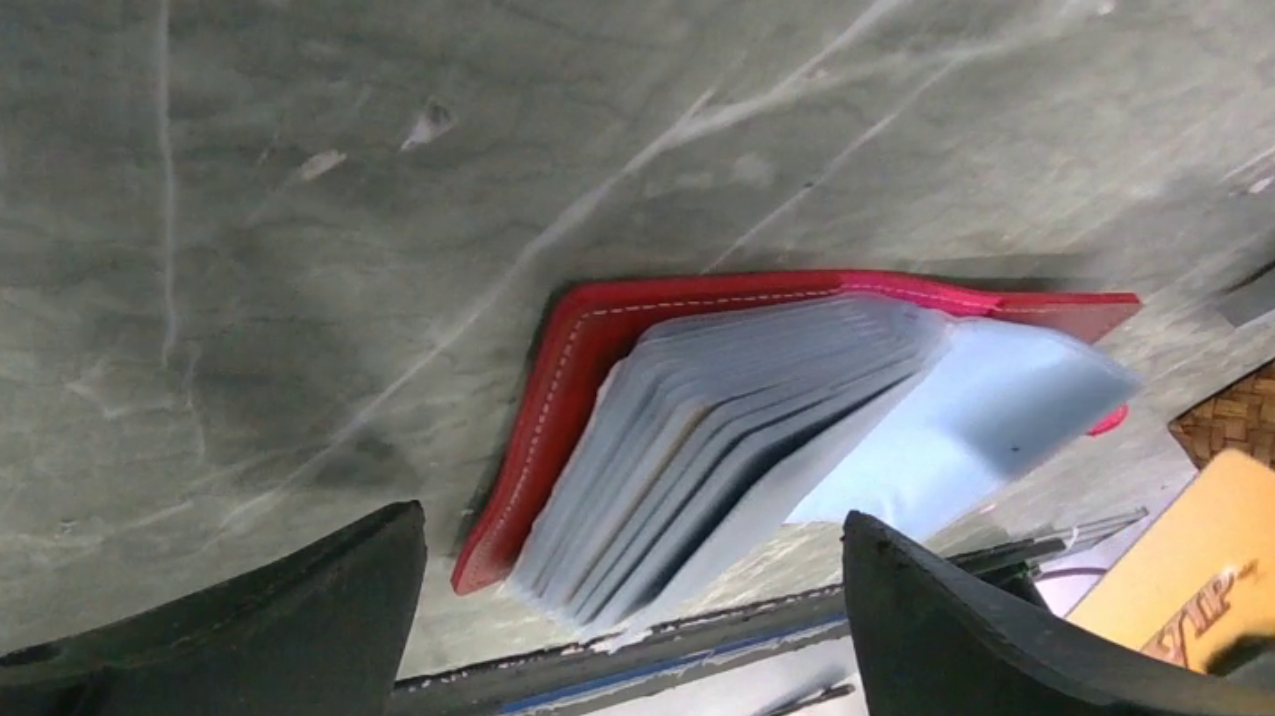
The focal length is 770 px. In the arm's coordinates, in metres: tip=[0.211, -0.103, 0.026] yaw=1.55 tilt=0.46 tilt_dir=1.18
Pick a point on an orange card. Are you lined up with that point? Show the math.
Orange card: pixel (1250, 561)
Spot straight below the gripper: (630, 523)
Error right in the image ≈ 0.122 m
Error up in the image ≈ -0.019 m
Image right, in the arm's axes = (cos(yaw), sin(yaw)) = (cos(1.55), sin(1.55)) = (0.021, 1.000)
Image up, in the arm's axes = (-sin(yaw), cos(yaw)) = (-1.000, 0.021)
Move = error right × image right + error up × image up = 0.122 × (0.021, 1.000) + (-0.019) × (-1.000, 0.021) = (0.022, 0.122) m
New position = tip + move = (0.211, -0.103) + (0.022, 0.122) = (0.233, 0.019) m
Distance to move = √(0.022² + 0.122²) = 0.124 m
Lined up (within 0.02 m)? 0.124 ≥ 0.02, so no
